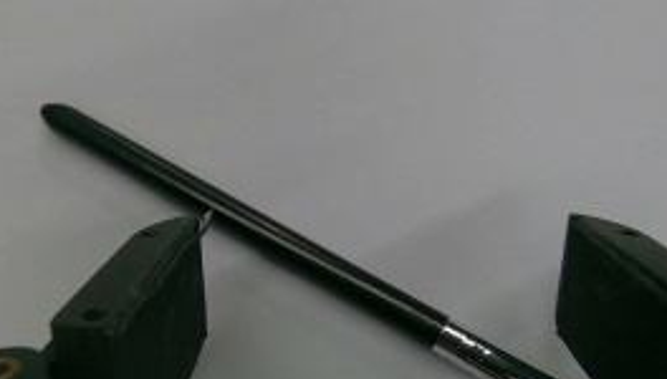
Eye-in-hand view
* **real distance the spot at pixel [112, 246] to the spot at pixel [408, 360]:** 6.9 cm
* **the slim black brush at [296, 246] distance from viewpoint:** 11.7 cm
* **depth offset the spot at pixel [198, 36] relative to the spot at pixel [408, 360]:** 3.5 cm
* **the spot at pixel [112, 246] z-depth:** 12.0 cm
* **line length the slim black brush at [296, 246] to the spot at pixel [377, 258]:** 1.8 cm
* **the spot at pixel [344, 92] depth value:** 13.9 cm
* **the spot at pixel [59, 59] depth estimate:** 14.2 cm
